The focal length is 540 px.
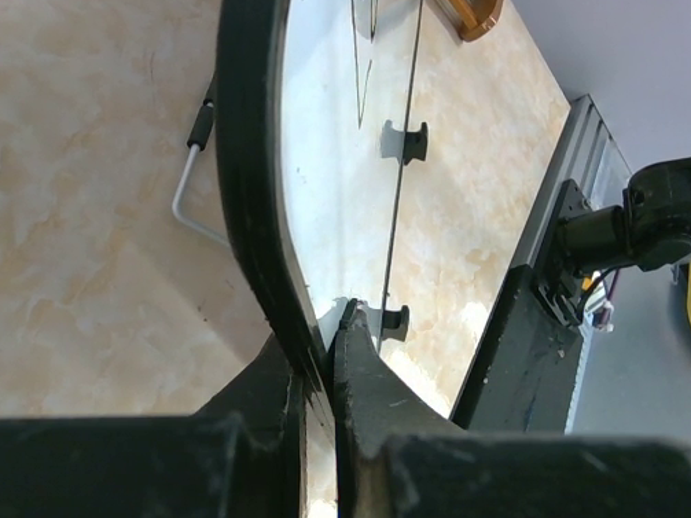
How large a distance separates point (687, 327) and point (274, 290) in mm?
951

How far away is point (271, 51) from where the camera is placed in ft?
0.212

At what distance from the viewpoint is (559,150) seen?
68.4 cm

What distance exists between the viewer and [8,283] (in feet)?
0.716

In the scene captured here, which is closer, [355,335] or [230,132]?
[230,132]

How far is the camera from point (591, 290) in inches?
23.59

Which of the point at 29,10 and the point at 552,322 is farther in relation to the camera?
the point at 552,322

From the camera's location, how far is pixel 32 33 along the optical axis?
24.9 centimetres

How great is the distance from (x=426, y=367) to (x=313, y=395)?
0.310 metres

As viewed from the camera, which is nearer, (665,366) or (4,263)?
(4,263)

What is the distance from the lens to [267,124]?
0.066m

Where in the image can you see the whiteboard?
[345, 158]

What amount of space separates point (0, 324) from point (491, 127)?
1.603 ft

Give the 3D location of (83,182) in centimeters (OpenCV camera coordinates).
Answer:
(-12.6, -3.7, 25.0)

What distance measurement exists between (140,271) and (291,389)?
7.63 inches

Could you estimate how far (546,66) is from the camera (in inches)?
28.27

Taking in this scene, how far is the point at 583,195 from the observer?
668mm

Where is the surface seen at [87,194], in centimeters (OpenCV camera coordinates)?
(-12.4, -3.1, 25.0)
